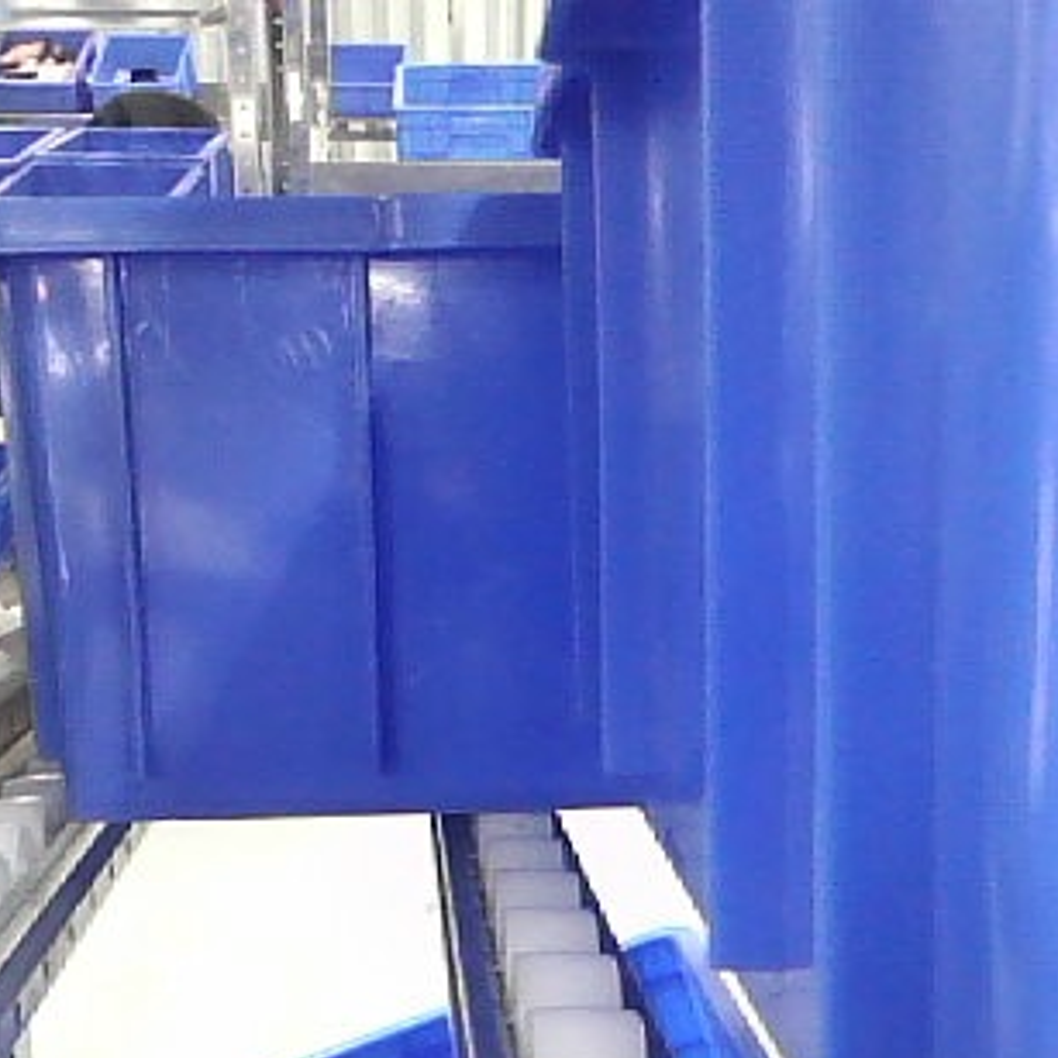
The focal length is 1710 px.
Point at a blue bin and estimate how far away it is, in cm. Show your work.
Pixel: (311, 594)
Endpoints: (254, 200), (338, 811)
Size in pixels = sqrt((338 - 254)**2 + (811 - 200)**2) = 617 px
Actual size ~ 18.5 cm
Depth = focal length * actual size / size in pixels = 1710 * 18.5 / 617 = 51.3 cm
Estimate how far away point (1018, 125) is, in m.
0.160
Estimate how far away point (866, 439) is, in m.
0.199
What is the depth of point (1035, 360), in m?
0.161
